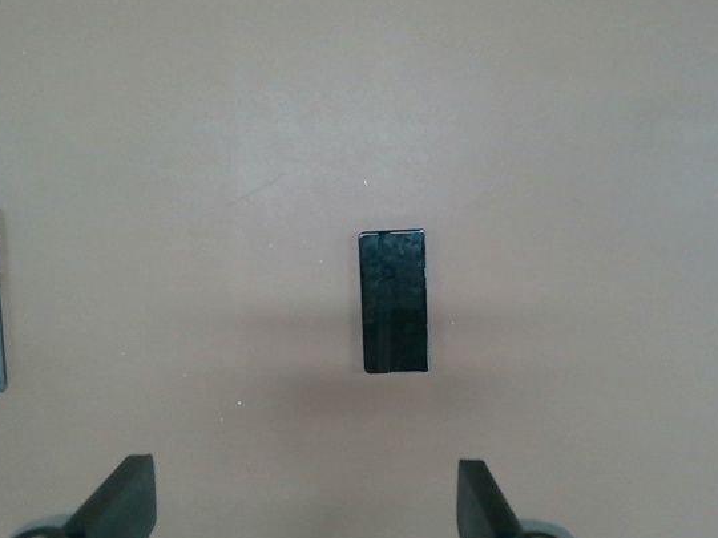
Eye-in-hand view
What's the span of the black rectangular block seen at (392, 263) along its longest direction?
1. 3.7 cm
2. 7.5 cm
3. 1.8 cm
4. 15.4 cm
4.
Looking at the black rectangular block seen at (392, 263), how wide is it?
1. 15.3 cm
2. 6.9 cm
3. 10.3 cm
2.
